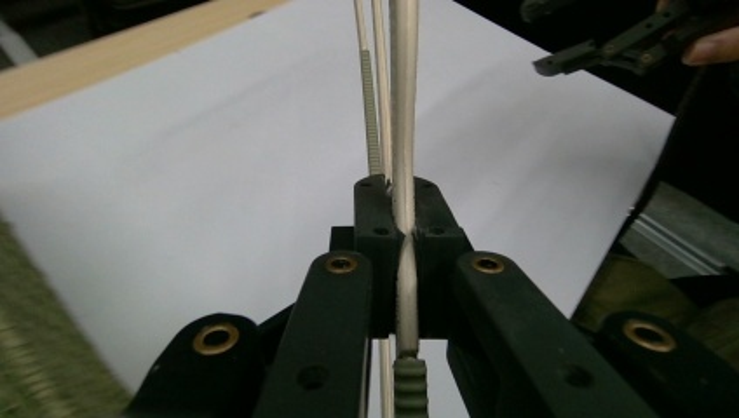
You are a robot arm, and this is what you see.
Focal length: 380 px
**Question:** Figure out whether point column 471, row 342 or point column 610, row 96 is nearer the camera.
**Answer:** I'd say point column 471, row 342.

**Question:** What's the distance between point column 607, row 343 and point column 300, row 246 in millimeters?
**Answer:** I get 276 mm.

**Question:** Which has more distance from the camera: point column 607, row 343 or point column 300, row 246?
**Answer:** Point column 300, row 246 is the more distant one.

